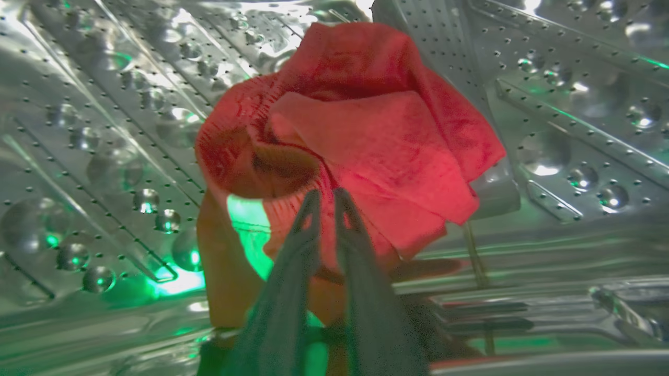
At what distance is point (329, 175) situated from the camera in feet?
0.39

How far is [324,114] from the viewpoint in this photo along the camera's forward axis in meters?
0.12
